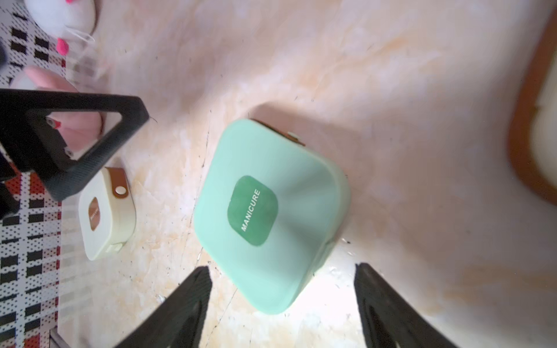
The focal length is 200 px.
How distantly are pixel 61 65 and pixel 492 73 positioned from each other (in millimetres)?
801

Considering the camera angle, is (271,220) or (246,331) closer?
(271,220)

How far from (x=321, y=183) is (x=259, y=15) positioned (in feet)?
0.53

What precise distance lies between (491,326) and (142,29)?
0.46 metres

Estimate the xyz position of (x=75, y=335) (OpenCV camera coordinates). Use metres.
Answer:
(-0.387, 0.291, 0.372)

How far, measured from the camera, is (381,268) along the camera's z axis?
0.12 m

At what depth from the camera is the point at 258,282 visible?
0.13 meters

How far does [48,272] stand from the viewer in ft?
1.44

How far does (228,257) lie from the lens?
0.465 ft

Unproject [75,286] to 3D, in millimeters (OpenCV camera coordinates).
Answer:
(-400, 210, 385)

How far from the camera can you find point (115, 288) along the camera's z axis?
298 millimetres

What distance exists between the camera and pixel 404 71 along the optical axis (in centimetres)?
12.0

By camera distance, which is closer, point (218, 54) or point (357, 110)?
point (357, 110)

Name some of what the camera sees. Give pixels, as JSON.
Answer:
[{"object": "brown clasp strap", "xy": [293, 139]}]

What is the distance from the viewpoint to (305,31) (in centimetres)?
15.6

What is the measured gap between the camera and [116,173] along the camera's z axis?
0.29 metres

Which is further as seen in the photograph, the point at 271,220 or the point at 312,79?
the point at 312,79

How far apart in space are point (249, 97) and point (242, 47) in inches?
1.95
